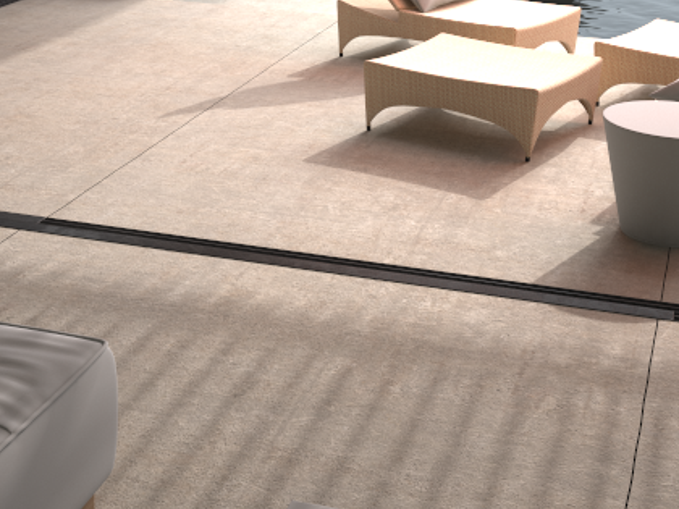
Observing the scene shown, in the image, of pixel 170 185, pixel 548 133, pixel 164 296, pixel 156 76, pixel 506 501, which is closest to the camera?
pixel 506 501

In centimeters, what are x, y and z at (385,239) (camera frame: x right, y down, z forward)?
(15, -5, 472)

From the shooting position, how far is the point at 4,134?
5679 mm

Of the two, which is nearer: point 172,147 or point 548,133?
point 172,147

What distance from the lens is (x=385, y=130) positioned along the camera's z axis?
5.93 metres

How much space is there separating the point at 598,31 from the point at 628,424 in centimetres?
627

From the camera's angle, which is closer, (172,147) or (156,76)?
(172,147)

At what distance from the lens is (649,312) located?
418cm

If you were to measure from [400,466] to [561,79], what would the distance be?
2.73 meters

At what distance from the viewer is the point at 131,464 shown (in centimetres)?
329

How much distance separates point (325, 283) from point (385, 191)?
0.95 m

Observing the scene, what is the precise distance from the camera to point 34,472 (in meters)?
2.64

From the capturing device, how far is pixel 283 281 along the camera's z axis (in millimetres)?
4305

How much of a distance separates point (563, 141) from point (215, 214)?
1.68 m

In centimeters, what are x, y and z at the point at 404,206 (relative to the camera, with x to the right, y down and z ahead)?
(23, -17, 504)

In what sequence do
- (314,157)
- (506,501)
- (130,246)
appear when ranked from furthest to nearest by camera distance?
(314,157)
(130,246)
(506,501)

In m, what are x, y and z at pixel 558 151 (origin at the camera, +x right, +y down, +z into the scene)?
(0.88, -0.41, 5.74)

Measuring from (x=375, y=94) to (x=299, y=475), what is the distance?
2804 mm

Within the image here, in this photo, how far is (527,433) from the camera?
11.5 feet

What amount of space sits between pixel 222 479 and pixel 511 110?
267 cm

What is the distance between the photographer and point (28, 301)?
4.11 m

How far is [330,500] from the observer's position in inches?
125
